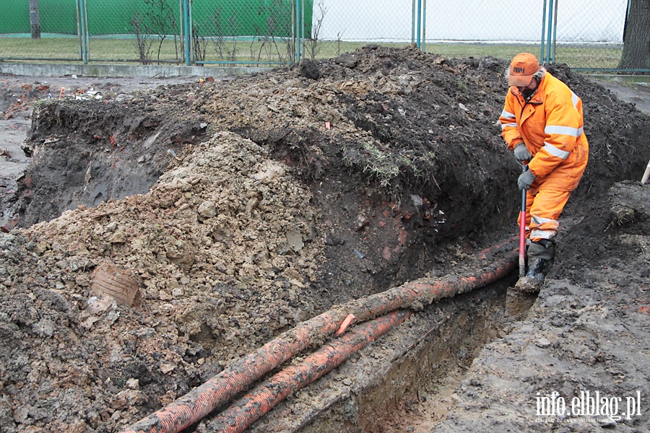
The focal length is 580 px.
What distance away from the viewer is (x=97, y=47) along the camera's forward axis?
12.3 metres

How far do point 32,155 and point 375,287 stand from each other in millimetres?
4137

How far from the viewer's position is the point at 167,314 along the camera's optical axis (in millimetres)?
3586

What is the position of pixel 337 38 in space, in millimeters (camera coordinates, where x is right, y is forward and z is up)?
(266, 12148, 3742)

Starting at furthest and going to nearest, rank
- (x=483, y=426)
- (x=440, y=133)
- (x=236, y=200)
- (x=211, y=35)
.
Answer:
(x=211, y=35), (x=440, y=133), (x=236, y=200), (x=483, y=426)

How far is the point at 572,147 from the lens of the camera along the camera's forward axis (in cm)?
476

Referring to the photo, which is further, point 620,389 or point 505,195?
point 505,195

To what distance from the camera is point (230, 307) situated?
12.8 ft

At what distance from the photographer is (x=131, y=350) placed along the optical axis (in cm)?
329

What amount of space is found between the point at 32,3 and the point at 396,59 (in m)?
9.74

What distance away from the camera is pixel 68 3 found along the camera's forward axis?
12.2m

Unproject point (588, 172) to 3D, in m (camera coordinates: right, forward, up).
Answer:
(3.36, 7.39, 0.57)

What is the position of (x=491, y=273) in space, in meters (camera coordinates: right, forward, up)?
(1.52, 5.26, -0.52)

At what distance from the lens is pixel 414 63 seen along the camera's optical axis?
746 cm

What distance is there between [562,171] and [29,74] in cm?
1133

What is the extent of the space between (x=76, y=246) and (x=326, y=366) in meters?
1.76

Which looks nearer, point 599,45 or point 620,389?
point 620,389

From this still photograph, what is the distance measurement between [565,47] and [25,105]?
35.0ft

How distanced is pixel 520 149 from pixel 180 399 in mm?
3751

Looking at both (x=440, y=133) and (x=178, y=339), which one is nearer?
(x=178, y=339)

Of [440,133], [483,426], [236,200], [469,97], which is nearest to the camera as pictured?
[483,426]

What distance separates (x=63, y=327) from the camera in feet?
10.4

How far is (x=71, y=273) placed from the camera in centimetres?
350
